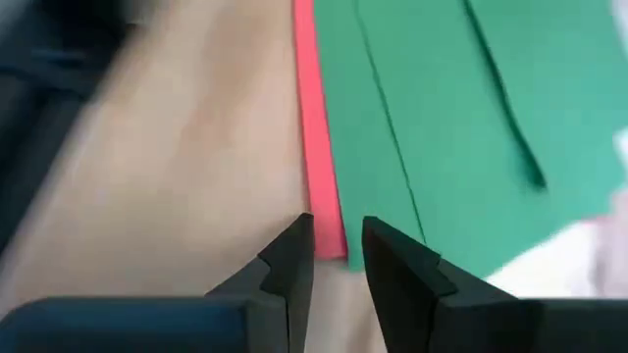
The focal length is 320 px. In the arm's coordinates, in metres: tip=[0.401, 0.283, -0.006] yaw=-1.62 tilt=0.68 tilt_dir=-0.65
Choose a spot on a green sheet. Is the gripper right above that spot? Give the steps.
Green sheet: at (374, 192)
Going straight down, the gripper lands at: (337, 231)
Gap right in the picture ≈ 0.016 m
Gap up in the picture ≈ 0.015 m
Picture right, in the arm's axes = (cos(yaw), sin(yaw)) = (cos(-1.62), sin(-1.62)) = (-0.049, -0.999)
Picture up, in the arm's axes = (-sin(yaw), cos(yaw)) = (0.999, -0.049)
Move = gap right × picture right + gap up × picture up = 0.016 × (-0.049, -0.999) + 0.015 × (0.999, -0.049) = (0.014, -0.017) m
Target = tip + move = (0.401, 0.283) + (0.014, -0.017) = (0.415, 0.266) m
Distance to move = √(0.014² + (-0.017)²) = 0.022 m
Lined up (within 0.02 m)? 0.022 ≥ 0.02, so no
